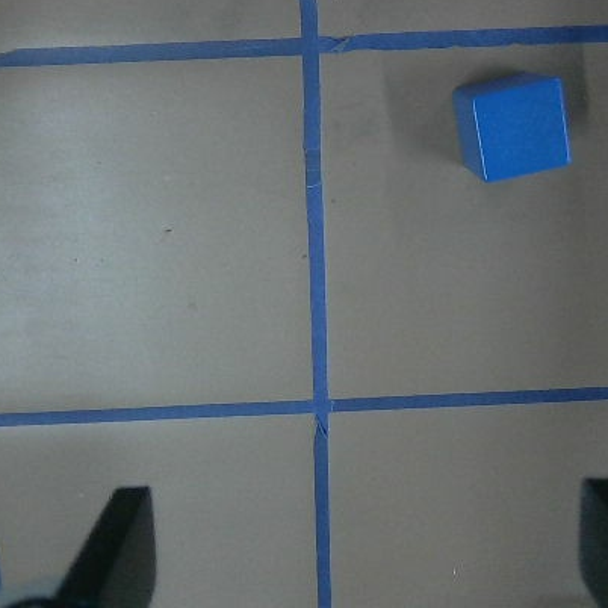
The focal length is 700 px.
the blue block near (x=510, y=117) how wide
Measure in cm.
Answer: 5.9
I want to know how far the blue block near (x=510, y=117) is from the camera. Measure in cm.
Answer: 38.1
